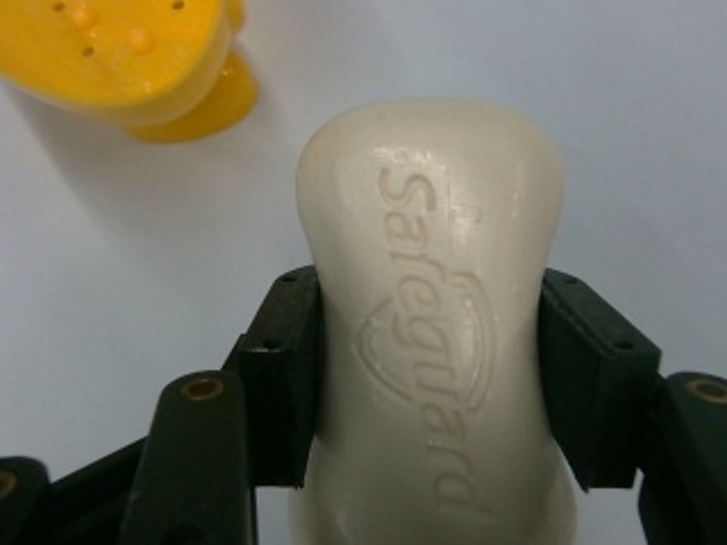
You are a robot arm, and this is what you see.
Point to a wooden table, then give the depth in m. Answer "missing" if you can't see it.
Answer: missing
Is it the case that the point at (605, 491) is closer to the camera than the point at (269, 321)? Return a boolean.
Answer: false
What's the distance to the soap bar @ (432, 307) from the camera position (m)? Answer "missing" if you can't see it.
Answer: 0.082 metres
